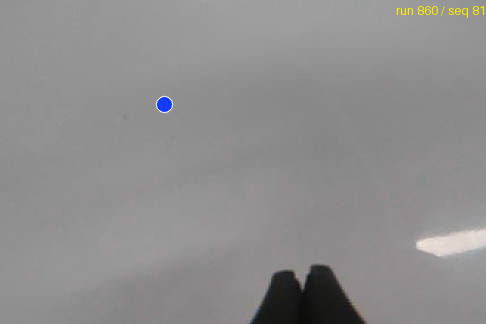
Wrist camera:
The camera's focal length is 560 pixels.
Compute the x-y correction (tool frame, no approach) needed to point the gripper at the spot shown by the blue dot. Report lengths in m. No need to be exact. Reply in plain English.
0.05 m left and 0.02 m up in the end effector's frame.
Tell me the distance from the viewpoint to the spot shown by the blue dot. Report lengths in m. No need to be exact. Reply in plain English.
It's roughly 0.20 m from the lens.
